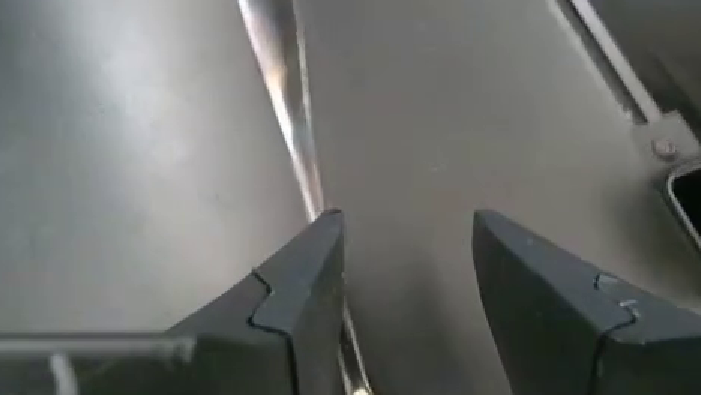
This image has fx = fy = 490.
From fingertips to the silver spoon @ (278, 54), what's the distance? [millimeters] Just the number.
79
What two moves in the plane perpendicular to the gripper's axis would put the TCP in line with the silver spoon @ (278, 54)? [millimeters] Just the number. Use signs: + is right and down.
[-39, -31]
